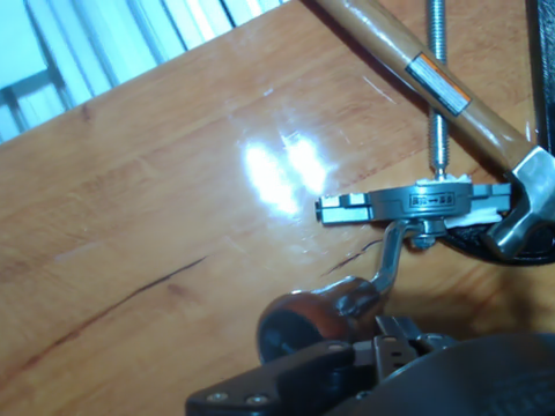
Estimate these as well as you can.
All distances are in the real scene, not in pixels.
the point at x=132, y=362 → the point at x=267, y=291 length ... 5 in
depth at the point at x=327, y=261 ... 17 in
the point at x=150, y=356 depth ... 18 in
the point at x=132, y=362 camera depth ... 18 in
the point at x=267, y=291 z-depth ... 18 in
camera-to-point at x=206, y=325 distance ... 18 in
